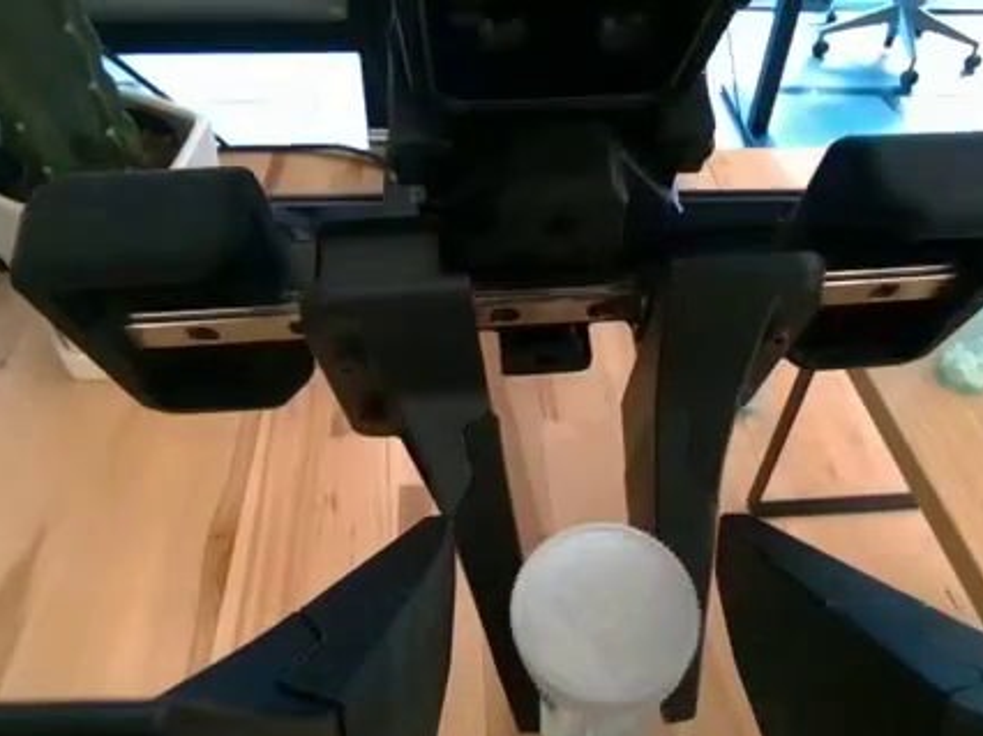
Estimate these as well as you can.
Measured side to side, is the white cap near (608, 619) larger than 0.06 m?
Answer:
Nope.
